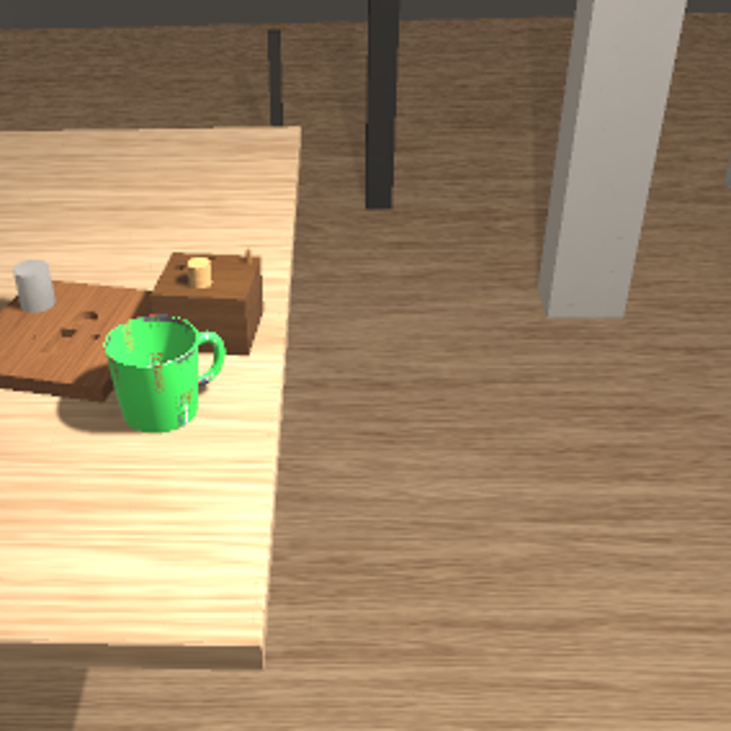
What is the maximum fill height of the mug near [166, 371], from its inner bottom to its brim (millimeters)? 75
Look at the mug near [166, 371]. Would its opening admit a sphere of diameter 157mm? nope
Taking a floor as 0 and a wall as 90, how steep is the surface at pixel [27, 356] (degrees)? 0
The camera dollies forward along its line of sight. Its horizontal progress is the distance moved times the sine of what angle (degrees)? 55
